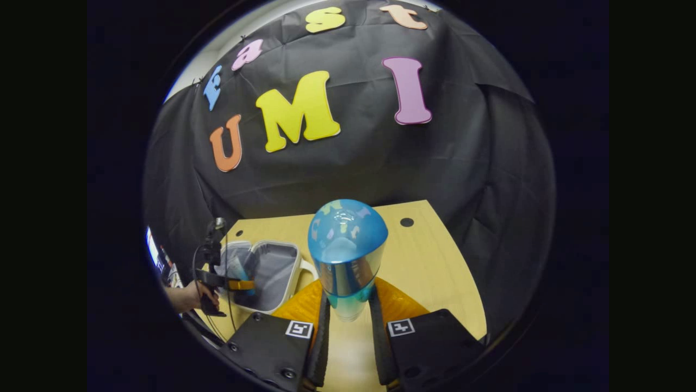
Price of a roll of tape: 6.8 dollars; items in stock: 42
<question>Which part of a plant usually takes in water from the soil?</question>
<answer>The roots usually take in water from the soil.</answer>
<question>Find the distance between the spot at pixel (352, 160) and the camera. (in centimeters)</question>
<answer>68.7 centimetres or so.</answer>
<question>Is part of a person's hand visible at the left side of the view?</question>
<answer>Yes, part of a hand can be seen at the left, holding a device.</answer>
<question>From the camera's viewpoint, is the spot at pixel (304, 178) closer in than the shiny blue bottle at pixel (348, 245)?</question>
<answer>No</answer>
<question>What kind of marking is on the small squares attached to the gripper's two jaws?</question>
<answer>Each square has a black-and-white pattern like a coded tag.</answer>
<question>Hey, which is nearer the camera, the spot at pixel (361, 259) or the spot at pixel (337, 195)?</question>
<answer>The spot at pixel (361, 259), it seems.</answer>
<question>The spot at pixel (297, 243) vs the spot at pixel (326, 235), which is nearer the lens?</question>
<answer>The spot at pixel (326, 235) is closest.</answer>
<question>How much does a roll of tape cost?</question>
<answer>6.8 dollars</answer>
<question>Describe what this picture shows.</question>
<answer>A fisheye view shows a gripper around a shiny blue and silver object above a light wooden table, with a grey container to the left and colorful letters on a black cloth behind.</answer>
